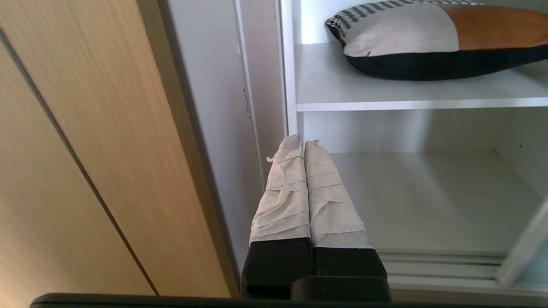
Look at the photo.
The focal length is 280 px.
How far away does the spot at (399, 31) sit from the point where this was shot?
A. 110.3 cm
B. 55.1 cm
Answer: B.
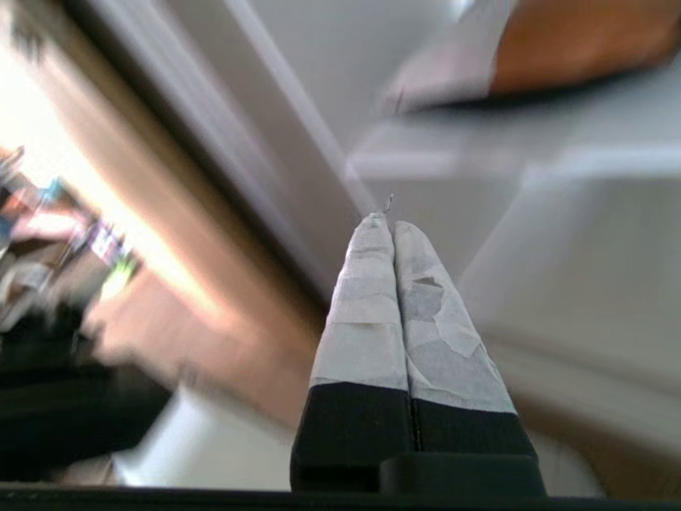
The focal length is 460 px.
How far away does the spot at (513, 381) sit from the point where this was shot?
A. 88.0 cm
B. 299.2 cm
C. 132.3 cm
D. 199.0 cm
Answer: A.
